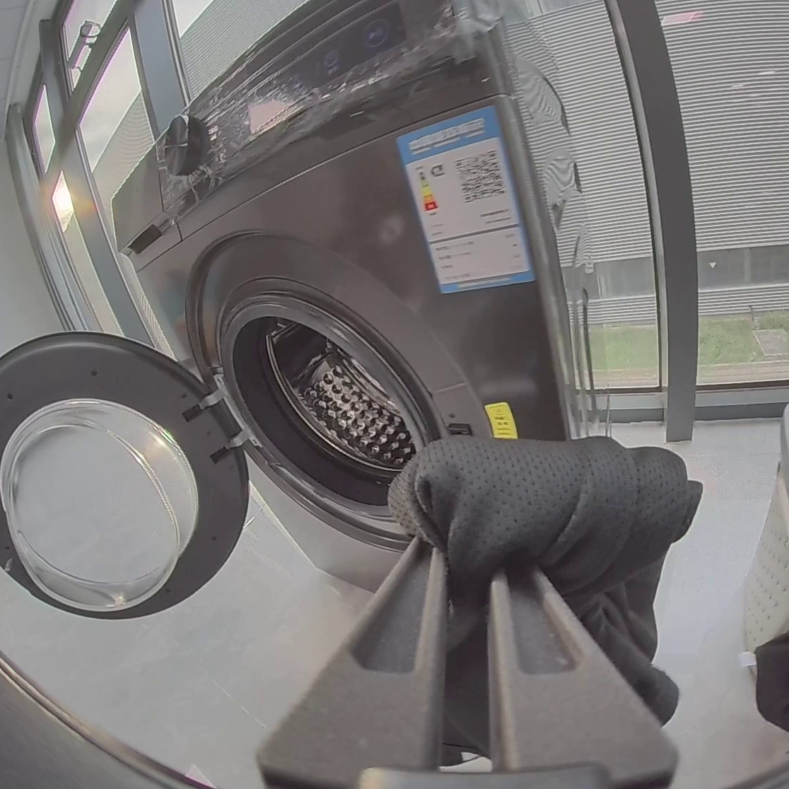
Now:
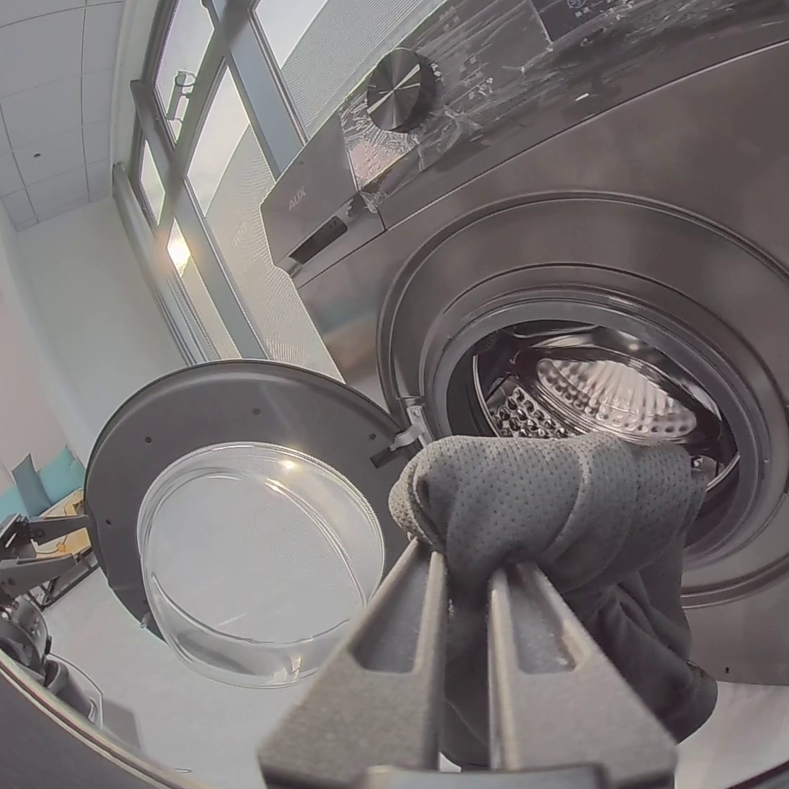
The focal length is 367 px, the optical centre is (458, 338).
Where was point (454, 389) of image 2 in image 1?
[241, 363]
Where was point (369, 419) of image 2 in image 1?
[181, 382]
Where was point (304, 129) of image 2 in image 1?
[192, 98]
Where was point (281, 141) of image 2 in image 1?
[166, 111]
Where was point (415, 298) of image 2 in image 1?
[206, 292]
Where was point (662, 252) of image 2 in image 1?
[332, 279]
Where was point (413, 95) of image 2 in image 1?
[184, 152]
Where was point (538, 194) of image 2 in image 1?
[259, 231]
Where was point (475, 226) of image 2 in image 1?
[231, 247]
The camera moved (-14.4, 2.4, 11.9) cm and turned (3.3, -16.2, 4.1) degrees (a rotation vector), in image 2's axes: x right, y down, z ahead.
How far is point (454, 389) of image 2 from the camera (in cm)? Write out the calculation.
Match in image 1: (241, 363)
Lens distortion: too large to triangulate
Depth: about 40.0 cm
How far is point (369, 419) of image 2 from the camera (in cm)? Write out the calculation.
Match in image 1: (181, 382)
Lens distortion: too large to triangulate
Depth: about 40.2 cm
